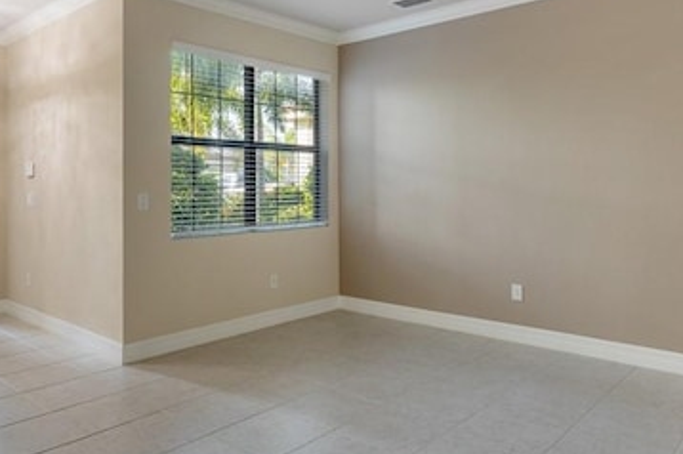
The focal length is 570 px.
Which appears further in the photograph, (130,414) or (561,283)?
(561,283)

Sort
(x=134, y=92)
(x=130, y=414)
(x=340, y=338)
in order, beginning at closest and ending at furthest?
(x=130, y=414)
(x=134, y=92)
(x=340, y=338)

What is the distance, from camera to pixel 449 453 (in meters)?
2.84

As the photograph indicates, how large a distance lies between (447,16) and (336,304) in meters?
2.94

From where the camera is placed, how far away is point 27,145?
5.09 metres

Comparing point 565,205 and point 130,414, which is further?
point 565,205

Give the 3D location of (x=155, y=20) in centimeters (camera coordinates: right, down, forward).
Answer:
(-141, -156, 407)

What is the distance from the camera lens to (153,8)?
4.05 metres

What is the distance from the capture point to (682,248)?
393 cm

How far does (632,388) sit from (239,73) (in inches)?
147

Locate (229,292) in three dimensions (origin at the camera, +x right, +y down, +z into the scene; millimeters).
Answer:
(-949, 540, 4768)

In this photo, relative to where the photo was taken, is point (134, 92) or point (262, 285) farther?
point (262, 285)

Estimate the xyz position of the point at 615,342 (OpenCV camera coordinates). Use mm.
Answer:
(1919, 797, 4241)

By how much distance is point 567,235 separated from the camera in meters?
4.38

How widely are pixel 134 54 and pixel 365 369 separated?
2.78 m

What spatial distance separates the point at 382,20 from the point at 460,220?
6.48 ft

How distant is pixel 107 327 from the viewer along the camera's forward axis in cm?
417

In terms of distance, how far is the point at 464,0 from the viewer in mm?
4645

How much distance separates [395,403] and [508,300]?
5.60 ft

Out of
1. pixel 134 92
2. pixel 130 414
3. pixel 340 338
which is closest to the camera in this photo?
pixel 130 414

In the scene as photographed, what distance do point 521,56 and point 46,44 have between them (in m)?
4.06

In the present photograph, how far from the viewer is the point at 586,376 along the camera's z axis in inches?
155

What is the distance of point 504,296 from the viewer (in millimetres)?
4734
